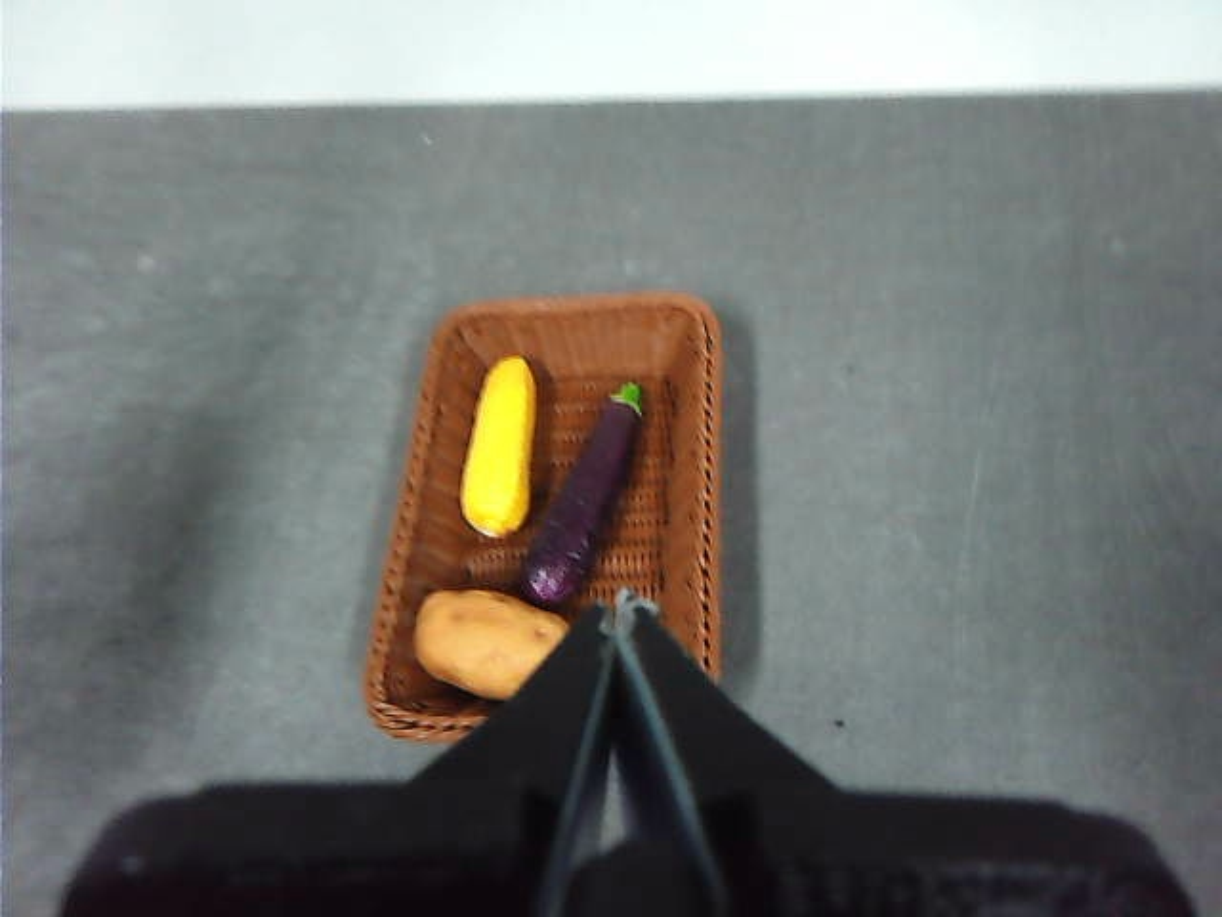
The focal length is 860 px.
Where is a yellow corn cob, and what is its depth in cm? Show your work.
Location: (503, 446)
Edge pixels: (468, 443), (534, 449)
Size in pixels = √((534 − 468)² + (449 − 443)²) = 66 px
Physical size ≈ 4.2 cm
Distance = focal length × physical size ÷ size in pixels = 860 × 4.2 ÷ 66 = 54.7 cm
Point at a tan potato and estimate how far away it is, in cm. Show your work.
Location: (491, 640)
Edge pixels: (464, 691), (503, 595)
Size in pixels = √((503 − 464)² + (691 − 595)²) = 104 px
Physical size ≈ 5.4 cm
Distance = focal length × physical size ÷ size in pixels = 860 × 5.4 ÷ 104 = 44.7 cm
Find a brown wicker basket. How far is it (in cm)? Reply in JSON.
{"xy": [669, 381], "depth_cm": 59.9}
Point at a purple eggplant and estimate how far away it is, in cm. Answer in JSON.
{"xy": [585, 503], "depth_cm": 52.0}
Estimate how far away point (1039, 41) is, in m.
0.649
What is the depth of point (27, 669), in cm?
55.5
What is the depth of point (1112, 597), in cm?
50.9
